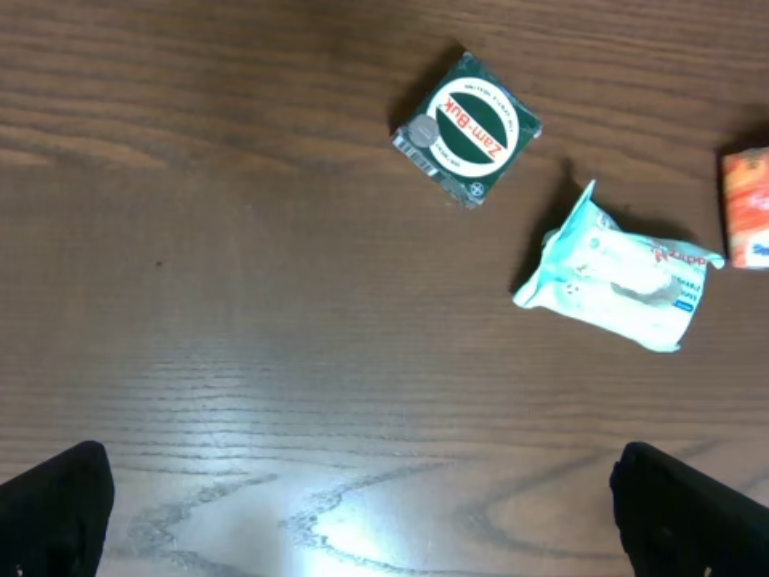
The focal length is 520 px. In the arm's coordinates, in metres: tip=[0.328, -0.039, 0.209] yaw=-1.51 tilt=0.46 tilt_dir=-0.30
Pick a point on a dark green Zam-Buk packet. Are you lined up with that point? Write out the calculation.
Dark green Zam-Buk packet: at (462, 138)
Where the gripper would land: (291, 335)
Error right in the picture ≈ 0.094 m
Error up in the picture ≈ 0.115 m
Picture right, in the arm's axes = (cos(yaw), sin(yaw)) = (cos(-1.51), sin(-1.51)) = (0.061, -0.998)
Picture up, in the arm's axes = (-sin(yaw), cos(yaw)) = (0.998, 0.061)
Move = error right * picture right + error up * picture up = 0.094 * (0.061, -0.998) + 0.115 * (0.998, 0.061) = (0.121, -0.087) m
Target = tip + move = (0.328, -0.039) + (0.121, -0.087) = (0.449, -0.126) m
Distance to move = sqrt(0.121^2 + (-0.087)^2) = 0.149 m
Lined up (within 0.02 m)? 0.149 >= 0.02, so no
